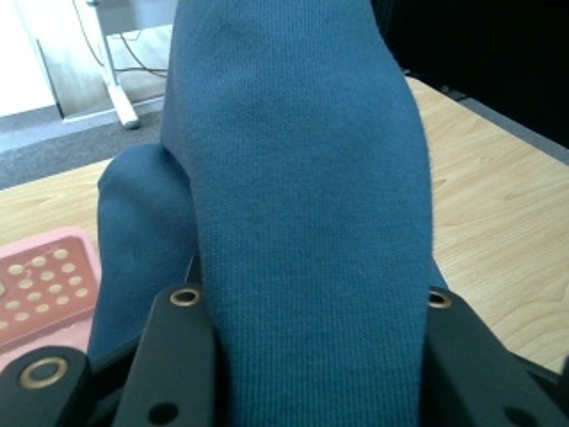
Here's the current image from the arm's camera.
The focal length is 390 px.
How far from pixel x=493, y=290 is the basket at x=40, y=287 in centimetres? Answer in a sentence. The distance separating the basket at x=40, y=287 and pixel x=493, y=290 is roughly 37.2 centimetres.
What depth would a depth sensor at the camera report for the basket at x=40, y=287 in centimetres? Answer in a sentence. The camera is separated from the basket at x=40, y=287 by 27.2 centimetres.
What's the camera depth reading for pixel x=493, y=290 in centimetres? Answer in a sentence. In camera coordinates, pixel x=493, y=290 has a depth of 35.1 centimetres.
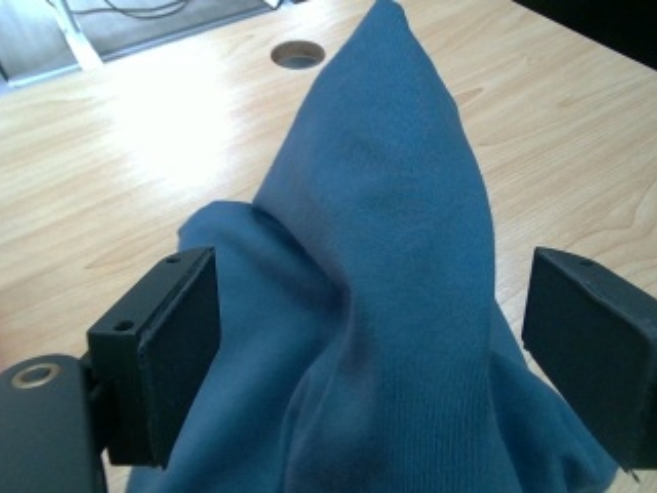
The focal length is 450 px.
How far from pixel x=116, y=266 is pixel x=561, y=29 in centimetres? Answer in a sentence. The distance separating pixel x=561, y=29 and pixel x=116, y=266 is roughly 45.5 centimetres.
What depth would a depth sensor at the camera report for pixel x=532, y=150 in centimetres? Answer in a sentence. The camera is separated from pixel x=532, y=150 by 32.4 centimetres.
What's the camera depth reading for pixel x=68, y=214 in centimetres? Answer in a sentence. In camera coordinates, pixel x=68, y=214 has a depth of 28.6 centimetres.
